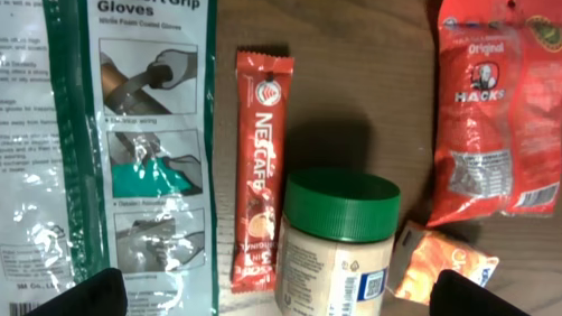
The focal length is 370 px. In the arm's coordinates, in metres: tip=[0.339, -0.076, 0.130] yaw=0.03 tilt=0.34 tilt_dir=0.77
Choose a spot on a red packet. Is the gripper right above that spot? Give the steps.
Red packet: at (264, 71)
Where the gripper would land: (218, 164)
Offset right in the picture ≈ 0.027 m
Offset up in the picture ≈ 0.057 m
Picture right, in the arm's axes = (cos(yaw), sin(yaw)) = (cos(0.03), sin(0.03)) = (1.000, 0.030)
Picture up, in the arm's axes = (-sin(yaw), cos(yaw)) = (-0.030, 1.000)
Move = offset right * picture right + offset up * picture up = 0.027 * (1.000, 0.030) + 0.057 * (-0.030, 1.000) = (0.025, 0.058) m
Target = tip + move = (0.339, -0.076) + (0.025, 0.058) = (0.364, -0.018) m
Distance to move = sqrt(0.025^2 + 0.058^2) = 0.063 m
Lined up (within 0.02 m)? 0.063 >= 0.02, so no
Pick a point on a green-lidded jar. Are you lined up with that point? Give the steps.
Green-lidded jar: at (342, 208)
Where the gripper would land: (218, 164)
Offset right in the picture ≈ 0.055 m
Offset up in the picture ≈ -0.011 m
Picture right, in the arm's axes = (cos(yaw), sin(yaw)) = (cos(0.03), sin(0.03)) = (1.000, 0.030)
Picture up, in the arm's axes = (-sin(yaw), cos(yaw)) = (-0.030, 1.000)
Move = offset right * picture right + offset up * picture up = 0.055 * (1.000, 0.030) + (-0.011) * (-0.030, 1.000) = (0.055, -0.009) m
Target = tip + move = (0.339, -0.076) + (0.055, -0.009) = (0.394, -0.085) m
Distance to move = sqrt(0.055^2 + (-0.009)^2) = 0.056 m
Lined up (within 0.02 m)? 0.056 >= 0.02, so no
